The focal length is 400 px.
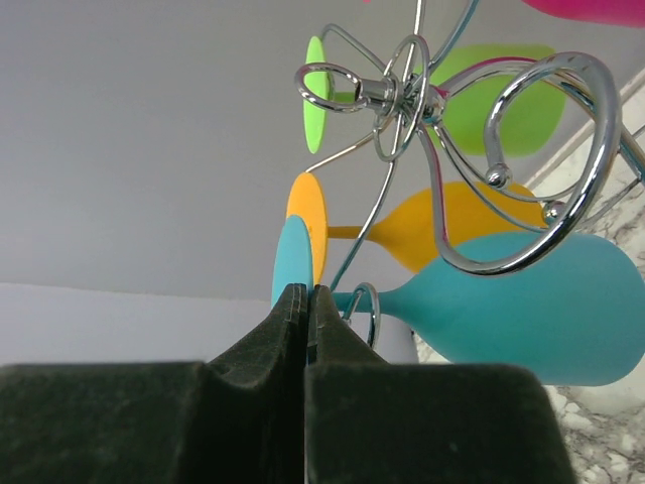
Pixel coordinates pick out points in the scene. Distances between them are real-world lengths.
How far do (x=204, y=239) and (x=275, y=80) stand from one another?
290 mm

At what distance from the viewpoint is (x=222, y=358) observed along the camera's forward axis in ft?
0.269

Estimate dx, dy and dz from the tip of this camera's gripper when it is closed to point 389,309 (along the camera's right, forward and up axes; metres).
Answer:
(0.035, 0.034, -0.010)

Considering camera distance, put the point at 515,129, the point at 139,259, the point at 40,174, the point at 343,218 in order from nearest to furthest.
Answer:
the point at 515,129, the point at 40,174, the point at 343,218, the point at 139,259

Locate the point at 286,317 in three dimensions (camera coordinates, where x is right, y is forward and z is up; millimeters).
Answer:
(-11, 108, -20)

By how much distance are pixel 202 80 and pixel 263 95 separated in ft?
0.195

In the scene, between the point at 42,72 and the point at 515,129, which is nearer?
the point at 515,129

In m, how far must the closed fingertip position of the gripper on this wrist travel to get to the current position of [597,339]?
0.132

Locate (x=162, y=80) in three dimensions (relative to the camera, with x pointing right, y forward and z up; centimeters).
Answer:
(-15.0, 36.0, 15.1)

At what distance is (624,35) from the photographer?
0.382 m

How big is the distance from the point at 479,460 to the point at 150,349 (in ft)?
2.429

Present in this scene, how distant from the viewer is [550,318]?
6.76 inches

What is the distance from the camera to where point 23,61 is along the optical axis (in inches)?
13.09

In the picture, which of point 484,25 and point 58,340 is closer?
point 484,25

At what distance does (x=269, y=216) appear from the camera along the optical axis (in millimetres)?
556

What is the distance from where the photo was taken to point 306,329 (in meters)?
0.103

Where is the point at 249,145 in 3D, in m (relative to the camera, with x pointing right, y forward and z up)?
(-0.086, 0.444, 0.112)

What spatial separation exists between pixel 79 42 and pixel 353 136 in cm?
27.4

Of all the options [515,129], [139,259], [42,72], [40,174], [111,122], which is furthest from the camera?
[139,259]

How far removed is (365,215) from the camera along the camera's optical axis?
577mm

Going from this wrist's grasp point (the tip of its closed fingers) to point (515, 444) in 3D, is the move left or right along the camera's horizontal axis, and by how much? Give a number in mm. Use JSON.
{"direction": "right", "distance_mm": 20}

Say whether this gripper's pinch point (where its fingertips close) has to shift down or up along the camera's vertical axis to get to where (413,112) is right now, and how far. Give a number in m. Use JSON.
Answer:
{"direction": "up", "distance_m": 0.079}

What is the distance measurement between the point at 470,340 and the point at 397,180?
1.232 ft

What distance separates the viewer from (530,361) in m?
0.175

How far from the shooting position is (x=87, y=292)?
2.292ft

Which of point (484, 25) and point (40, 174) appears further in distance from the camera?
point (40, 174)

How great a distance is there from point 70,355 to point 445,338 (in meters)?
0.675
